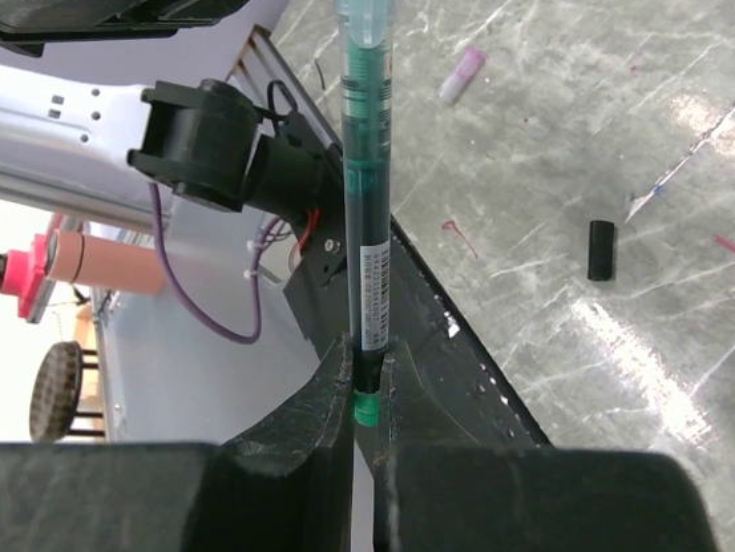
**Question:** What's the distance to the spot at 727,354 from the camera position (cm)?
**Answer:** Close to 22.0 cm.

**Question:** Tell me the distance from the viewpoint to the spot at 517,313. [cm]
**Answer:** It's about 30.3 cm away.

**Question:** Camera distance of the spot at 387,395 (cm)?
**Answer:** Somewhere near 10.0 cm.

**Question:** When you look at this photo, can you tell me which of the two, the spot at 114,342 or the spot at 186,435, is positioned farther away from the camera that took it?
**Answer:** the spot at 114,342

